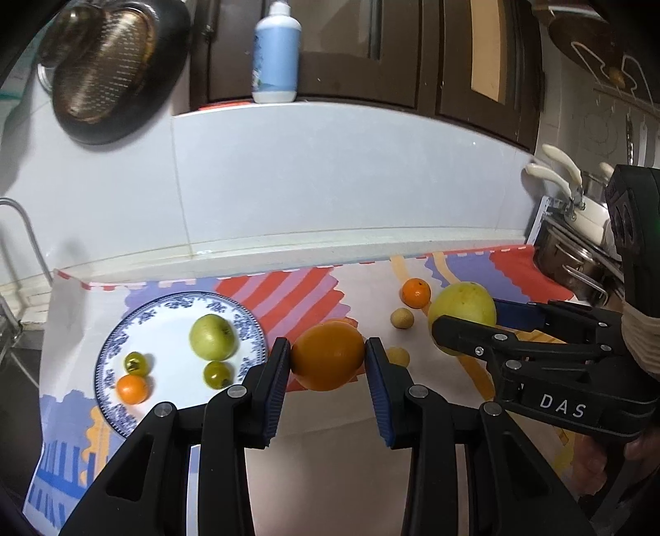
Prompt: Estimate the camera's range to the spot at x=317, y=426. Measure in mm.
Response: roughly 196 mm

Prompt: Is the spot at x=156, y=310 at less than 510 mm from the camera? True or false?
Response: true

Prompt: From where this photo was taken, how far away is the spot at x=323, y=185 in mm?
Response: roughly 329 mm

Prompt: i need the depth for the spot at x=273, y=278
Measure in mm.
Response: roughly 356 mm

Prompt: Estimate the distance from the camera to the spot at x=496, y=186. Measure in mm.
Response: roughly 389 mm

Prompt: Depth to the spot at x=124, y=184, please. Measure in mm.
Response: roughly 244 mm

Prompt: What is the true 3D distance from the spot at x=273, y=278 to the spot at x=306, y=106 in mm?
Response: roughly 239 mm

